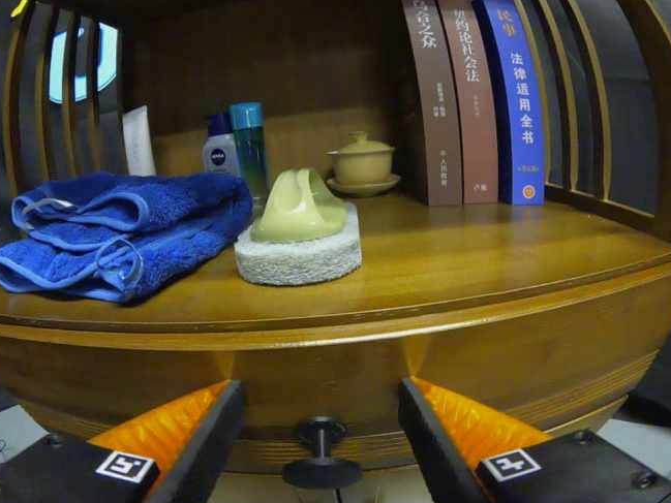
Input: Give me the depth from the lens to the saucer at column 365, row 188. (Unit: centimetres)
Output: 37 cm
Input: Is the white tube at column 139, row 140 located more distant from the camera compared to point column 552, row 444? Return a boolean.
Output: true
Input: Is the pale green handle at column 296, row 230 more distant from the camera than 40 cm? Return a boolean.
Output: false
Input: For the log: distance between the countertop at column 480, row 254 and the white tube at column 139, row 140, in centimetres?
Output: 40 cm
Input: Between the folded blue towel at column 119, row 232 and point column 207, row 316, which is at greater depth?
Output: the folded blue towel at column 119, row 232
